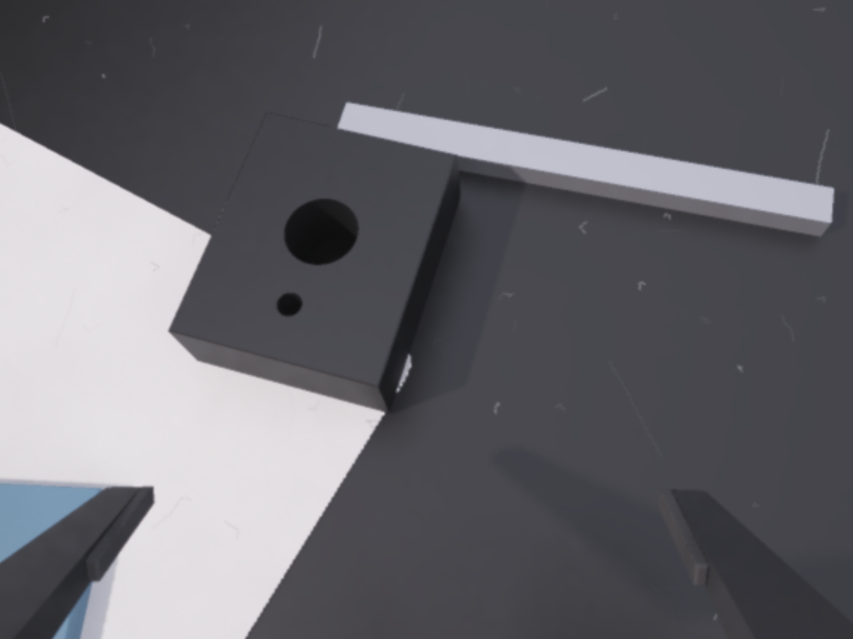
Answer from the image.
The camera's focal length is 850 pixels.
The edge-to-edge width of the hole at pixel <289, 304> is 0.008 meters.
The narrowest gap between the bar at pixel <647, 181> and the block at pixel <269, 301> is 0.009 meters.
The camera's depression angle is 68 deg.
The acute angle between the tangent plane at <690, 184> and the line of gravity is 90 deg.
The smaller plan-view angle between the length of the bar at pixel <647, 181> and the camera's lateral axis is 14 deg.
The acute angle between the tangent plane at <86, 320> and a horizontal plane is 0 deg.
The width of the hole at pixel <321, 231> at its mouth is 0.024 meters.
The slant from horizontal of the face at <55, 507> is 0 deg.
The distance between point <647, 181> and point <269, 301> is 0.134 meters.
